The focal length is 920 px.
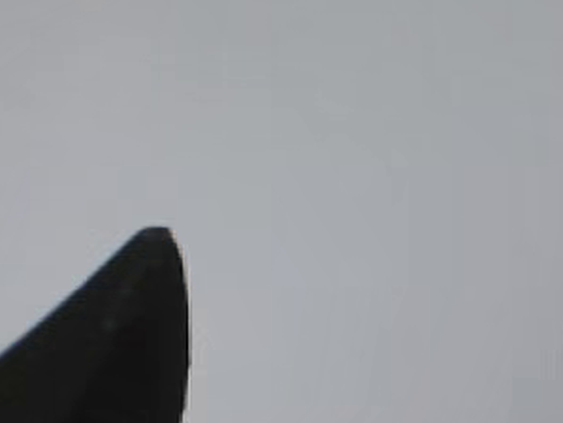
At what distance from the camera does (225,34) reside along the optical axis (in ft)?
1.409

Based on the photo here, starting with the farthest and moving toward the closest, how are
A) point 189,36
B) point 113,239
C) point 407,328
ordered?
point 189,36 → point 113,239 → point 407,328

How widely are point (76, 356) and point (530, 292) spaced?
0.281 m

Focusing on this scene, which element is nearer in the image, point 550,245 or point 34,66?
point 550,245

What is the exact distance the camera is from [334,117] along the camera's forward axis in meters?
0.399

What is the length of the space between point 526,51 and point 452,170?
0.239ft

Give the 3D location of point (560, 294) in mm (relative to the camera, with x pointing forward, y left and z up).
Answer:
(345, -105, -32)

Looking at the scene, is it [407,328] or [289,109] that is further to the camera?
[289,109]

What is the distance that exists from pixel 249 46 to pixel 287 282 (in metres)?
0.122

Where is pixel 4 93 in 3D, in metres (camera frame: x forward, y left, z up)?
(0.426, 0.122, 0.054)

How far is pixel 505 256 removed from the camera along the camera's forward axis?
1.168 feet

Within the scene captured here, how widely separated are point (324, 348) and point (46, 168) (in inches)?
5.66

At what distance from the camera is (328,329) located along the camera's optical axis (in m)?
0.350

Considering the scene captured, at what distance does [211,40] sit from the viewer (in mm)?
429

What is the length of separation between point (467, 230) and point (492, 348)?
0.049 m

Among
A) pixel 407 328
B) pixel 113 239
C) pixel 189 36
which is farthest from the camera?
pixel 189 36

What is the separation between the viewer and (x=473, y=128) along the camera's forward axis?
387 millimetres

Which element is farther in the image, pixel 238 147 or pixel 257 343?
pixel 238 147

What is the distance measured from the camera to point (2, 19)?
1.474 ft

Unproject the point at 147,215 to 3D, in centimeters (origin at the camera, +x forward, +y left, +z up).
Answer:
(38.5, 5.3, -0.1)

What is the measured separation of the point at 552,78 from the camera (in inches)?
15.57

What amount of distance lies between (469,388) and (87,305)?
0.254 meters

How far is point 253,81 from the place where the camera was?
0.413 m
